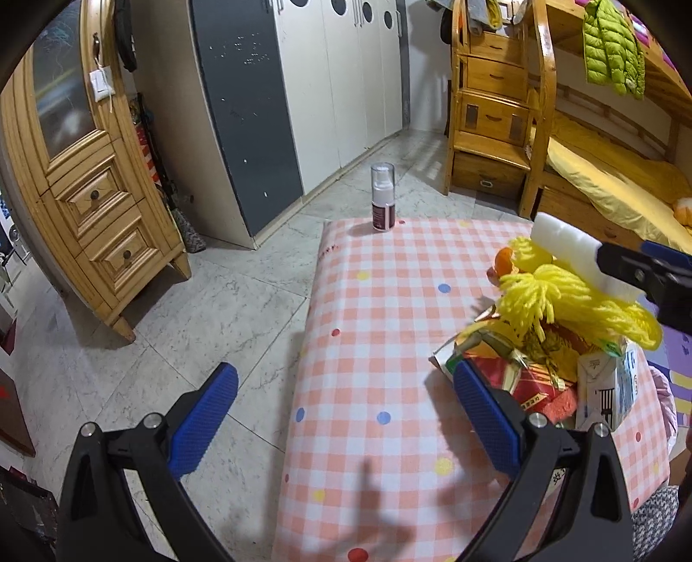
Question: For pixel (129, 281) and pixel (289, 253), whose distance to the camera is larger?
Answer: Pixel (289, 253) is deeper.

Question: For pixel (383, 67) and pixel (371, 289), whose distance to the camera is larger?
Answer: Pixel (383, 67) is deeper.

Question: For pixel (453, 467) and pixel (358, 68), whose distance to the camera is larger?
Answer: Pixel (358, 68) is deeper.

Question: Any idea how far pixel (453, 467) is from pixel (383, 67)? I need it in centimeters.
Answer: They're about 217.8 centimetres apart.

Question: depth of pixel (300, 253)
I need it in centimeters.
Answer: Estimated at 103.8 centimetres.

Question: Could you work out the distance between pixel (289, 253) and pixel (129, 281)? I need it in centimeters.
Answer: About 64.5 centimetres.

